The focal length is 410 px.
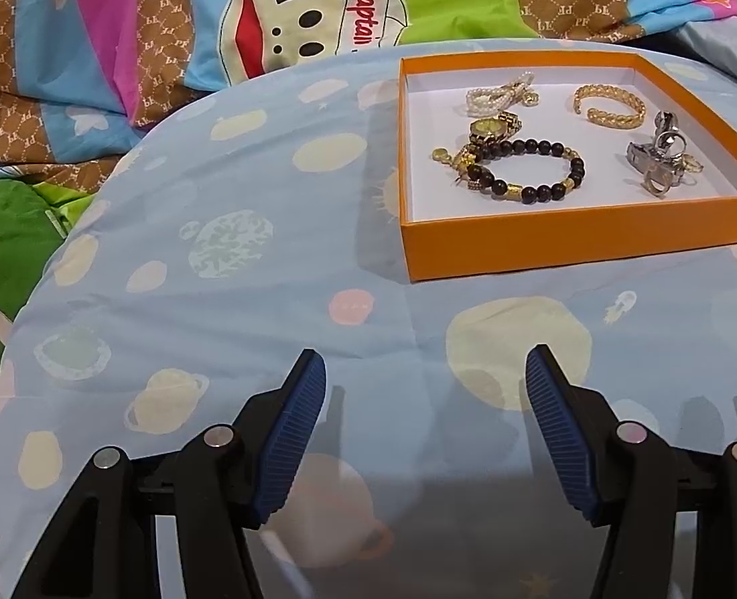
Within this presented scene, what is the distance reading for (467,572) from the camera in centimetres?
10.2

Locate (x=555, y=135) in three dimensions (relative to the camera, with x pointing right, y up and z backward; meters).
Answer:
(0.120, 0.105, -0.232)

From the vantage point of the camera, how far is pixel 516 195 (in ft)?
0.636

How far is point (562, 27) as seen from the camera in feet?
1.148

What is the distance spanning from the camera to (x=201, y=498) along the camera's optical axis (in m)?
0.063

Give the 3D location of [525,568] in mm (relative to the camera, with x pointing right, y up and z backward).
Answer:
(43, -83, -98)

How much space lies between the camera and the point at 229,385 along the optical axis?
0.161 m

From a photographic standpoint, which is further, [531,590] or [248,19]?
[248,19]

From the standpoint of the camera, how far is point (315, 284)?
0.616 ft

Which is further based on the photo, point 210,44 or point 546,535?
point 210,44

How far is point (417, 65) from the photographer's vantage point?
0.285 m

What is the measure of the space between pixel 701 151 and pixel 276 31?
413mm

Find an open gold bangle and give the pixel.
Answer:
(609,106)

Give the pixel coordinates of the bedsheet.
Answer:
(356, 293)

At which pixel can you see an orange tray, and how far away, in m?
[590,239], 0.151 m

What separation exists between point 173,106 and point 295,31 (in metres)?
0.175

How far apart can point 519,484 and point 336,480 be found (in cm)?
6.0

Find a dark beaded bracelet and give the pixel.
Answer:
[523, 168]

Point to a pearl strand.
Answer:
(496, 95)

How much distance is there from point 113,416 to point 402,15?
0.457 metres

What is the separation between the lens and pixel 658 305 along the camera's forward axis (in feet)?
0.458

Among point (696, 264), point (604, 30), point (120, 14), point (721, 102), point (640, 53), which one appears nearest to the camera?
point (696, 264)
